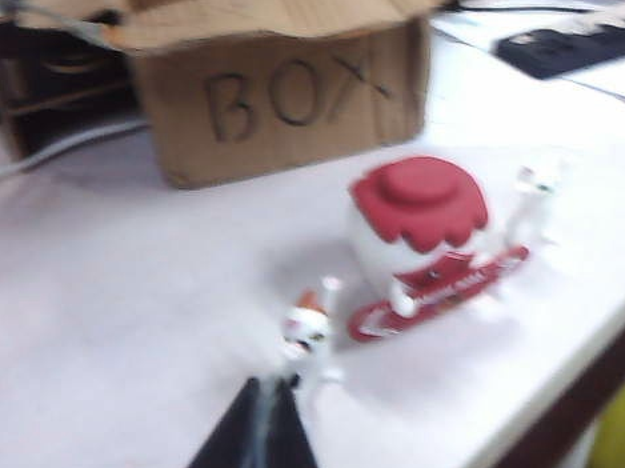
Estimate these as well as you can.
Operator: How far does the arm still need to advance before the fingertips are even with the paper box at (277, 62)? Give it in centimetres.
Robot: 29.4
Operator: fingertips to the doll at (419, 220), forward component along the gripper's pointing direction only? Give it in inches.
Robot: 5.9
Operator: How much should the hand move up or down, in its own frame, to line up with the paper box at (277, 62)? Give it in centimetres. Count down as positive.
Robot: 5.2
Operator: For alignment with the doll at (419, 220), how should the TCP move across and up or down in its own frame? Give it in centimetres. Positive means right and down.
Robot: 4.7, 7.2
